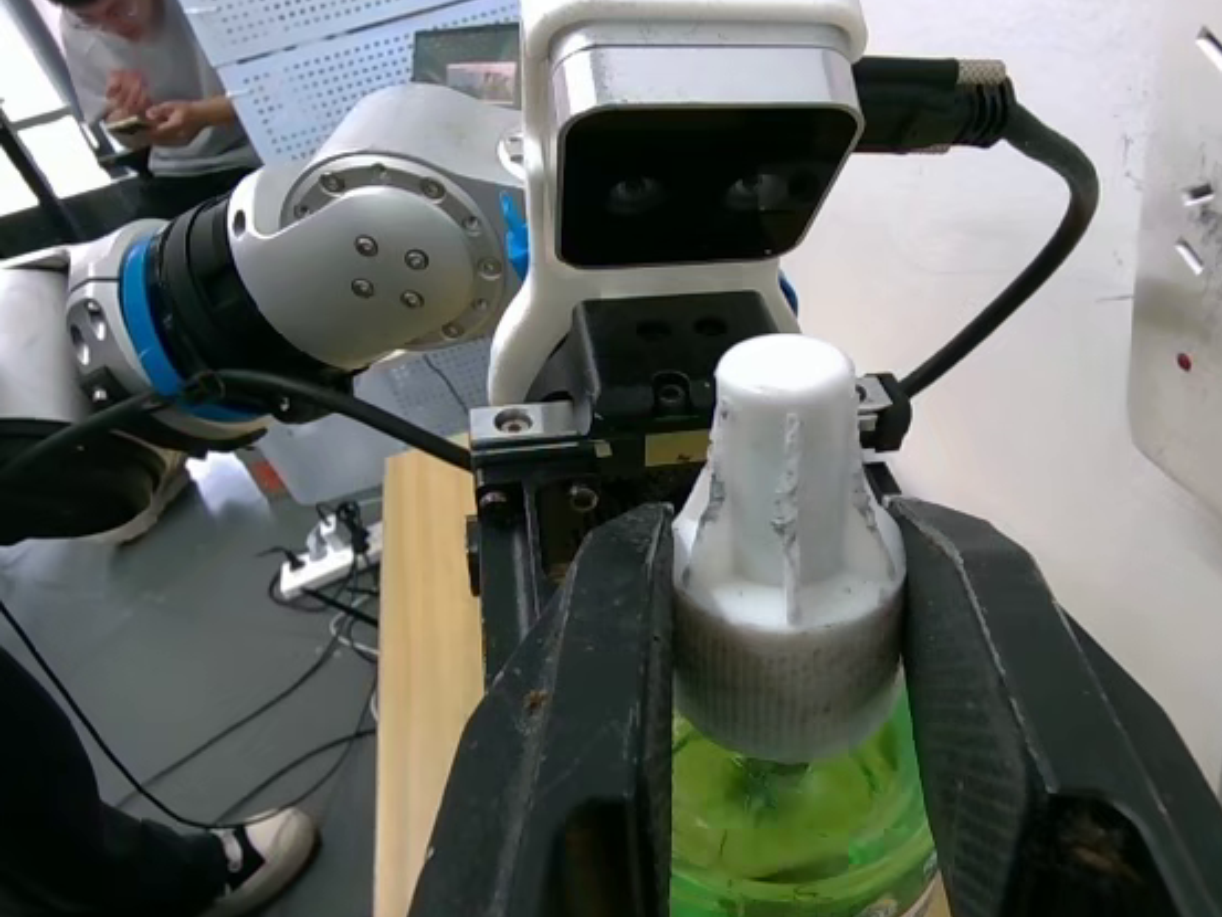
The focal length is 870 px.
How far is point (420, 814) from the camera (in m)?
0.380
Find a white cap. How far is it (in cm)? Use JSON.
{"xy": [789, 471], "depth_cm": 8.1}
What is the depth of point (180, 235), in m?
0.224
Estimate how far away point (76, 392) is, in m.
0.238
